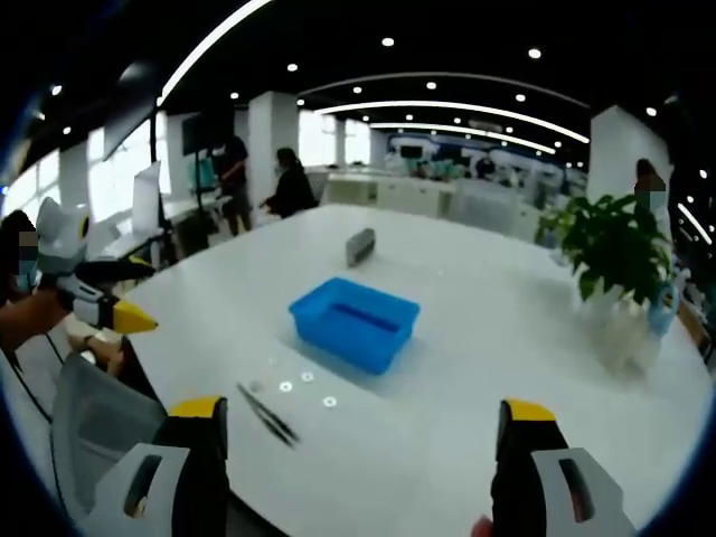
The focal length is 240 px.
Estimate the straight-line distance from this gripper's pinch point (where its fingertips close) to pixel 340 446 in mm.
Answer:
146

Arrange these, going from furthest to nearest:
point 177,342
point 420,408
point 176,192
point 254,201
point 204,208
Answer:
point 254,201, point 176,192, point 204,208, point 177,342, point 420,408

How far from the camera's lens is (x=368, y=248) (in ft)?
2.03

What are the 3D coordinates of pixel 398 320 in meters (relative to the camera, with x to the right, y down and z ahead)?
(0.062, 0.059, 0.388)

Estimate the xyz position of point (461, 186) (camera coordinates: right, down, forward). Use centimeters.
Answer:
(70.2, -69.4, 145.4)

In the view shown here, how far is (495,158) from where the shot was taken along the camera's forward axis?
3970mm

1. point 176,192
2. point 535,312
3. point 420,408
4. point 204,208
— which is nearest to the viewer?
point 420,408

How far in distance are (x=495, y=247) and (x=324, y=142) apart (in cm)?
516.0

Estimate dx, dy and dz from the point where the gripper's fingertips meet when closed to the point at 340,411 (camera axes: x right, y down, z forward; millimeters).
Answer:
(-29, 89, 130)

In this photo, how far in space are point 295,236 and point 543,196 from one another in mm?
3436

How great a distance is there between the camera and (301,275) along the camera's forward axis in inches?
21.28

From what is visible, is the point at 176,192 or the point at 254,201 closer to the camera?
the point at 176,192

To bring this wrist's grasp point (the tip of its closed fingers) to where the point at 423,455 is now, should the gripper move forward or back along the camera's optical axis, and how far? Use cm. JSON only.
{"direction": "forward", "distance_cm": 7.7}

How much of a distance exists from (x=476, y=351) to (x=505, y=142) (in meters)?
5.86

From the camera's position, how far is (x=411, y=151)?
14.867 ft

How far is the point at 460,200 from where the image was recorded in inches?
58.43

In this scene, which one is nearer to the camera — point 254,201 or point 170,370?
point 170,370

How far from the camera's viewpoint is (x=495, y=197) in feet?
4.46

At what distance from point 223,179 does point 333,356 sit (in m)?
2.35

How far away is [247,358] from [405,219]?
86.7cm

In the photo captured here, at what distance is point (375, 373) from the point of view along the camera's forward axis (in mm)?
305

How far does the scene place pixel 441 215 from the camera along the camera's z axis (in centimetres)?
270.7

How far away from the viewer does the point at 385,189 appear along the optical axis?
2627 millimetres

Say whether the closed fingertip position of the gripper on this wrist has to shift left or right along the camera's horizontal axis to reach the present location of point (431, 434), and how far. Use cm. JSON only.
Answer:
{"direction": "right", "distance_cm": 7.6}

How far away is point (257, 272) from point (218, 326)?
20.8 centimetres

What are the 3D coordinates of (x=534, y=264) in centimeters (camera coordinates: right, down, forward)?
(59.2, -7.1, 65.4)
